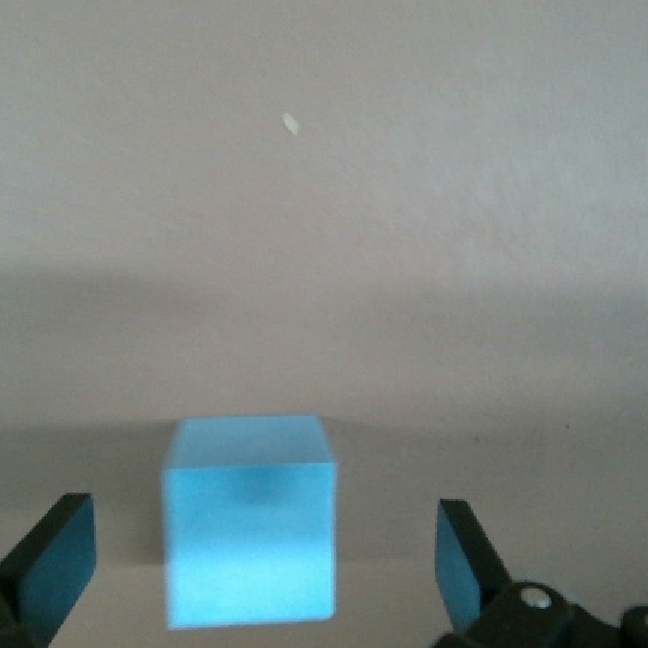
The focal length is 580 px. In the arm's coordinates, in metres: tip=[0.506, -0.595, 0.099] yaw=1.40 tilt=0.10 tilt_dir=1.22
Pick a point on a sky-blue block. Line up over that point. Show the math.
Sky-blue block: at (249, 480)
Where the gripper would land: (263, 488)
Offset right in the image ≈ -0.004 m
Offset up in the image ≈ 0.003 m
Image right, in the arm's axes = (cos(yaw), sin(yaw)) = (cos(1.40), sin(1.40)) = (0.170, 0.985)
Image up, in the arm's axes = (-sin(yaw), cos(yaw)) = (-0.985, 0.170)
Move = offset right × image right + offset up × image up = -0.004 × (0.170, 0.985) + 0.003 × (-0.985, 0.170) = (-0.004, -0.003) m
Target = tip + move = (0.506, -0.595) + (-0.004, -0.003) = (0.502, -0.598) m
Length of the move = √((-0.004)² + (-0.003)²) = 0.005 m
Lined up to begin with (within 0.02 m)? 0.005 < 0.02, so yes
